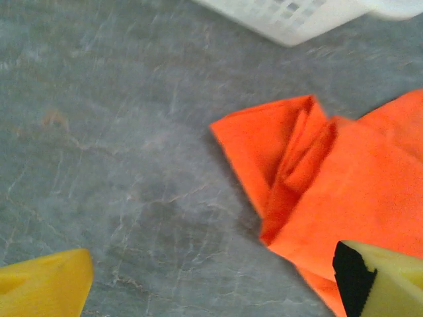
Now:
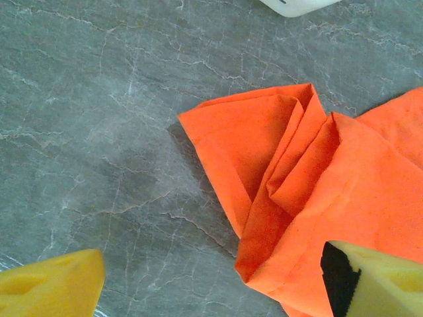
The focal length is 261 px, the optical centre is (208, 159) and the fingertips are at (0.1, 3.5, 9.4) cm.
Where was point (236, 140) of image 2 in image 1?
[255, 142]
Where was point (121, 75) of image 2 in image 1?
[166, 99]
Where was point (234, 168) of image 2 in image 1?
[255, 163]
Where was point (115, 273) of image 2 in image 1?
[167, 248]
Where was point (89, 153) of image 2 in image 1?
[145, 157]
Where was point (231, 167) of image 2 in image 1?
[252, 163]
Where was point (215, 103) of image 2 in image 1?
[237, 115]
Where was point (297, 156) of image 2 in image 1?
[303, 152]
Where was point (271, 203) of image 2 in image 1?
[285, 188]
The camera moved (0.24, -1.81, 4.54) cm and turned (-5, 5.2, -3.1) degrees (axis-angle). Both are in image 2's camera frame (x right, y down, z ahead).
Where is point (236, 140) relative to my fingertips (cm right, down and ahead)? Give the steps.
Same point in image 1: (255, 142)
Lens distortion: small
Without the rotation = (255, 142) rotated by (5, -5.2, 3.1) degrees = (233, 121)
Parallax in y = 121 − 140 = -19 px
Pixels from centre = 121 − 159 = -38 px
Depth = (focal length × move down − pixels from centre × move ahead) ÷ parallax = (261 × (-1.81) − (-38) × 4.54) ÷ (-19) = (-472.41 − (-172.52)) ÷ (-19) = -299.89 ÷ (-19) = 15.8 cm
Right of the camera = (x − centre x) × depth ÷ focal length = (236 − 208) × 15.8 ÷ 261 = 1.7 cm
Down from the camera = (y − centre y) × depth ÷ focal length = (140 − 159) × 15.8 ÷ 261 = -1.2 cm
Offset = (right, down, depth) − fingertips = (1.7, -1.2, 15.8) − (0.1, 3.5, 9.4) = (1.6, -4.7, 6.4) cm
Would the fingertips close on that exact spot? no
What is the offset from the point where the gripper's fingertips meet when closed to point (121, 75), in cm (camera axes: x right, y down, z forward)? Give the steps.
Same point in image 1: (166, 99)
Lens distortion: small
Without the rotation = (166, 99) rotated by (5, -5.2, 3.1) degrees = (144, 70)
Parallax in x = 144 − 121 = 23 px
Pixels from centre = 144 − 208 = -64 px
Depth = (focal length × move right − pixels from centre × move ahead) ÷ parallax = (261 × 0.24 − (-64) × 4.54) ÷ 23 = (62.64 − (-290.56)) ÷ 23 = 353.2 ÷ 23 = 15.4 cm
Right of the camera = (x − centre x) × depth ÷ focal length = (121 − 208) × 15.4 ÷ 261 = -5.1 cm
Down from the camera = (y − centre y) × depth ÷ focal length = (75 − 159) × 15.4 ÷ 261 = -5.0 cm
Offset = (right, down, depth) − fingertips = (-5.1, -5.0, 15.4) − (0.1, 3.5, 9.4) = (-5.2, -8.5, 6.0) cm
Would the fingertips close on that exact spot? no
